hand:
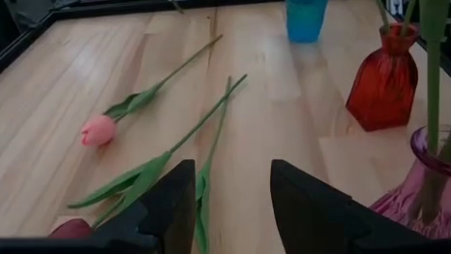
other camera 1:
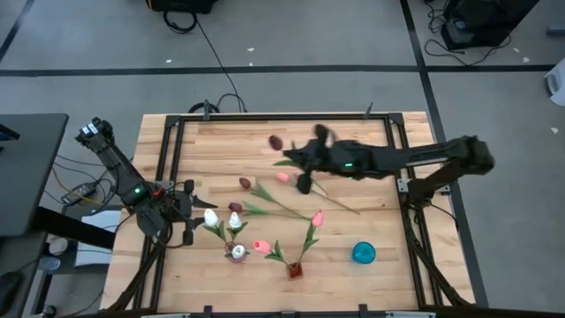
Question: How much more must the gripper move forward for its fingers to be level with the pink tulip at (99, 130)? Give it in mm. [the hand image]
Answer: ~251 mm

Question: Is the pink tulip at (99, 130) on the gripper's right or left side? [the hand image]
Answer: Left

